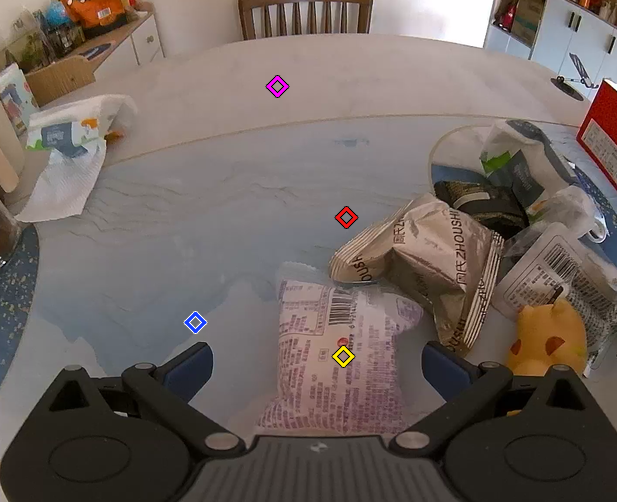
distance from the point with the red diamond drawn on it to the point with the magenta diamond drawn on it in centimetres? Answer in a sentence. That's roughly 22.2 cm.
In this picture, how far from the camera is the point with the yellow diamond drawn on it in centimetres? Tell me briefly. About 12.7 cm from the camera.
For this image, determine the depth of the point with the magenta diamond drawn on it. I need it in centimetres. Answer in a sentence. That's 35.2 cm.
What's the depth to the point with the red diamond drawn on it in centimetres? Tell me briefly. 22.8 cm from the camera.
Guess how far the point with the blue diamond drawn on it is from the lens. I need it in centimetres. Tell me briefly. 18.3 cm or so.
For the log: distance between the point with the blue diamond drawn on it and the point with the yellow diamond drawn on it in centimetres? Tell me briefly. Just about 9.9 cm.
